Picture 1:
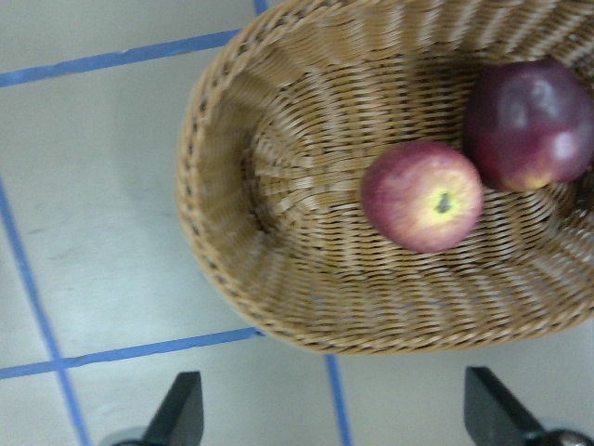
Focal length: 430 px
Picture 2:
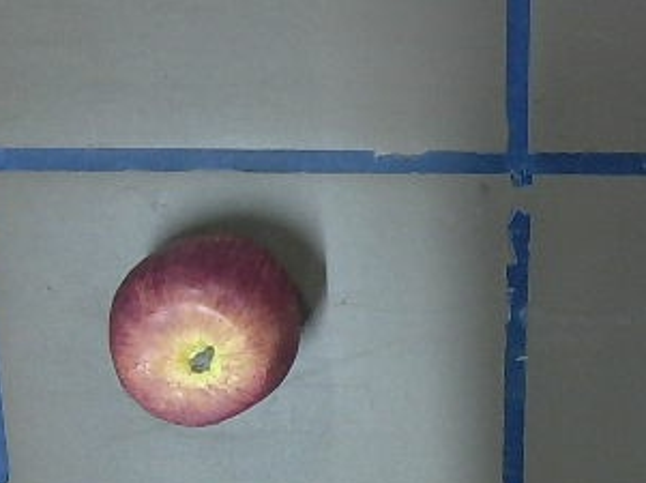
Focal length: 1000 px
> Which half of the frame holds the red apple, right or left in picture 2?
left
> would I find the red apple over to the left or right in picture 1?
right
